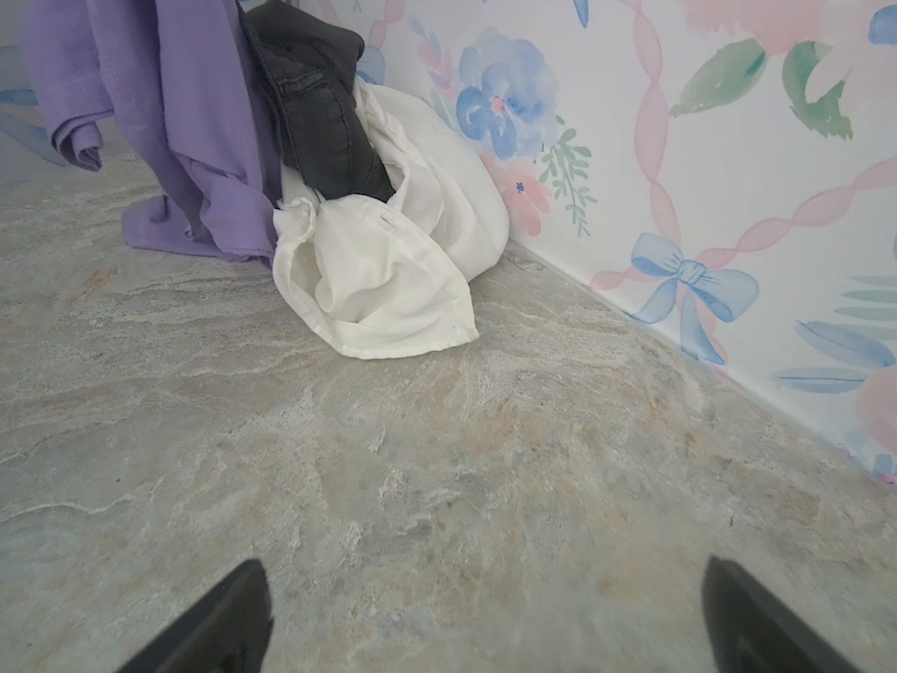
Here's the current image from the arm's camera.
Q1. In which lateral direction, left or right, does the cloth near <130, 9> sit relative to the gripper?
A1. left

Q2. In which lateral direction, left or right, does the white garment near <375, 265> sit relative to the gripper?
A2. left

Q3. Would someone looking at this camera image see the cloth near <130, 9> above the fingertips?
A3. yes

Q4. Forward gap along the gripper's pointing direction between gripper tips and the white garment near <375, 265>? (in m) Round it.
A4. about 0.35 meters

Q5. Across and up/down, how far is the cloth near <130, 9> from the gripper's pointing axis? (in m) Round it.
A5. 0.25 meters to the left; 0.13 meters up

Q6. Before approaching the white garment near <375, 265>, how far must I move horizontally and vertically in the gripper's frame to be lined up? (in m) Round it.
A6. 0.10 meters to the left; 0.06 meters down

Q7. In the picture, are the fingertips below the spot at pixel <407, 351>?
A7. yes

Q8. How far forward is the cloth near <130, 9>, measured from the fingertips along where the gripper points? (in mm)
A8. about 329 millimeters

